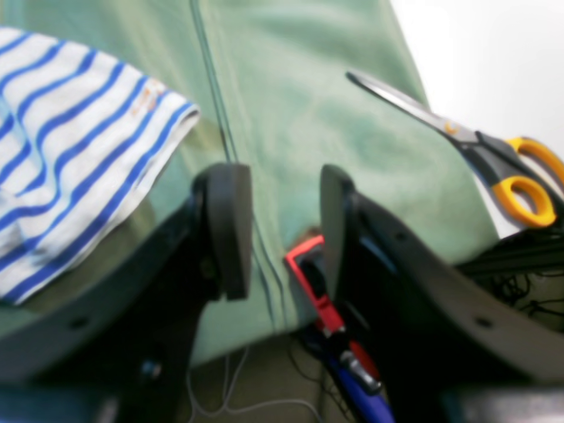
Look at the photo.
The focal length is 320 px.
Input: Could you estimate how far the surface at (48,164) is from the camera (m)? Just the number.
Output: 0.196
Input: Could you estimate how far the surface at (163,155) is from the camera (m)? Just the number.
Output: 0.209
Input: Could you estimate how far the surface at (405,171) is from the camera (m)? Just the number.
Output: 0.238
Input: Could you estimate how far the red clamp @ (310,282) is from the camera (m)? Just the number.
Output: 0.198
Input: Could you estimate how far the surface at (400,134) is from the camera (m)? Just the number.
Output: 0.248
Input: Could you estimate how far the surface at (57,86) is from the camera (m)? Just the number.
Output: 0.206
